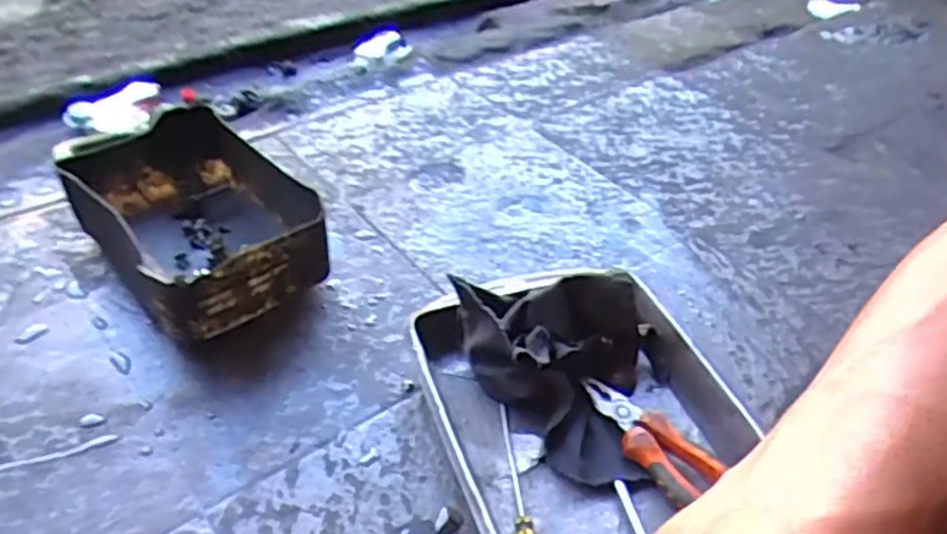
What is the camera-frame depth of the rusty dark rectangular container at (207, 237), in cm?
77.6
